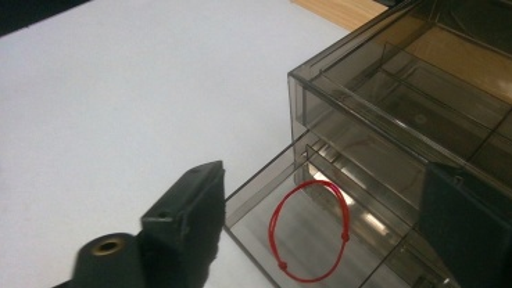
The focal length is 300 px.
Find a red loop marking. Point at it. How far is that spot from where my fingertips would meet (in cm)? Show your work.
Where the fingertips would meet: at (316, 183), depth ~ 11.2 cm
Red loop marking: at (326, 183), depth ~ 18.3 cm
Forward = object depth - fingertip depth = 18.3 - 11.2 = 7.1 cm
Right of the fingertips ~ 1.2 cm
Down from the fingertips ~ 0.4 cm
Straight-line distance = sqrt(forward**2 + right**2 + down**2) = sqrt(7.1**2 + 1.2**2 + 0.4**2) = 7.2 cm
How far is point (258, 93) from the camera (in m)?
0.281
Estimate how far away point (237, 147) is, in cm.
24.8
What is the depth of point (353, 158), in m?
0.147
